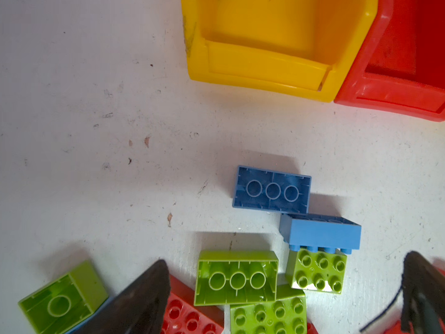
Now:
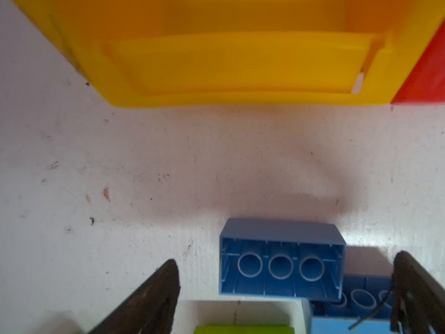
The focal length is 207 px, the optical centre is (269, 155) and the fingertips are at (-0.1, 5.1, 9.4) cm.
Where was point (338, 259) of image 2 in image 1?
[306, 188]
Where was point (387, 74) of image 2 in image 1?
[333, 83]
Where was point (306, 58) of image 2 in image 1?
[299, 69]
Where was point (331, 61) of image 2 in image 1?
[309, 73]
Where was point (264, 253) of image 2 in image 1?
[263, 181]
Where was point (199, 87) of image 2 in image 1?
[243, 74]
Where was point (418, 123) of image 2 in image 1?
[347, 123]
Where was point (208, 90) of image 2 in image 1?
[247, 77]
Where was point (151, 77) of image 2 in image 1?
[221, 63]
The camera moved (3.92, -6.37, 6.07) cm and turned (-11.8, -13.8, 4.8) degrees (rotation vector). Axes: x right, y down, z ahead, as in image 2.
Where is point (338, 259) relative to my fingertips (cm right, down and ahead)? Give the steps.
Same point in image 1: (306, 188)
Lens distortion: small
With the camera's turn undone = (306, 188) rotated by (11.8, 13.8, -4.8) degrees = (361, 140)
Shift in y = 140 - 259 = -119 px
Pixels from centre = 140 - 155 = -15 px
Depth = (focal length * move down - pixels from centre * move ahead) / shift = (207 * (-6.37) - (-15) * 6.07) / (-119) = (-1318.59 - (-91.05)) / (-119) = -1227.54 / (-119) = 10.3 cm
Right of the camera: about 3.5 cm
Down from the camera: about 4.9 cm
From the fingertips = (right, down, depth) - fingertips = (3.5, 4.9, 10.3) - (-0.1, 5.1, 9.4) = (3.6, -0.2, 0.9) cm
Between the fingers? maybe
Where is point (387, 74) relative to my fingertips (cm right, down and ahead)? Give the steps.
Same point in image 1: (333, 83)
Lens distortion: small, but non-square pixels can throw off triangulation
Depth by eye: about 7.5 cm
Right of the camera: about 4.3 cm
Down from the camera: about -2.7 cm
From the fingertips = (right, down, depth) - fingertips = (4.3, -2.7, 7.5) - (-0.1, 5.1, 9.4) = (4.4, -7.8, -1.9) cm
Between the fingers? no
